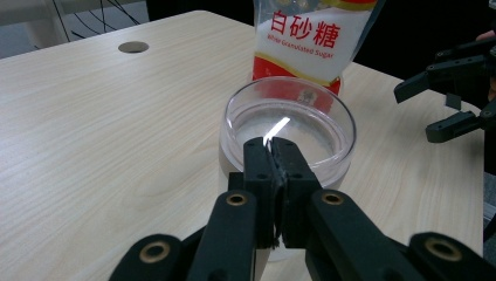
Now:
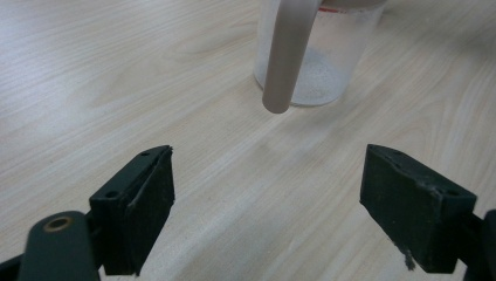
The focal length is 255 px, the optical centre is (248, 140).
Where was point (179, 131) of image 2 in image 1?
out of view
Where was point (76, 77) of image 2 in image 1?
[18, 251]
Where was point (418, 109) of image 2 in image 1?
hidden
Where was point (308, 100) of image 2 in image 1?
[275, 255]
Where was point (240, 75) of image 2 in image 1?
[204, 221]
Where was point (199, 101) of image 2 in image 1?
hidden
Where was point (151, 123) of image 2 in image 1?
out of view
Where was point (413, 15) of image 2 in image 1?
[363, 119]
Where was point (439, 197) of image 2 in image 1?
on the gripper
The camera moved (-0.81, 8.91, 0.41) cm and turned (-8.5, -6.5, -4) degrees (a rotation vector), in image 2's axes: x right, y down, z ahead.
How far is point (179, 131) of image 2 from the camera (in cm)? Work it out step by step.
In image 1: out of view, so can't triangulate
Depth by eye ≈ 17.5 cm
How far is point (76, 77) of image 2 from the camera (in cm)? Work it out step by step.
In image 1: (18, 251)
Lens distortion: small
Without the rotation = (18, 251) rotated by (8.5, 6.5, 4) degrees = (69, 188)
Disparity in y = 188 - 77 = 111 px
Pixels from centre = 188 - 140 = 48 px
Depth = (focal length × move down - pixels from centre × move ahead) / disparity = (255 × 8.91 - 48 × 0.41) / 111 = (2272.05 - 19.68) / 111 = 2252.37 / 111 = 20.3 cm
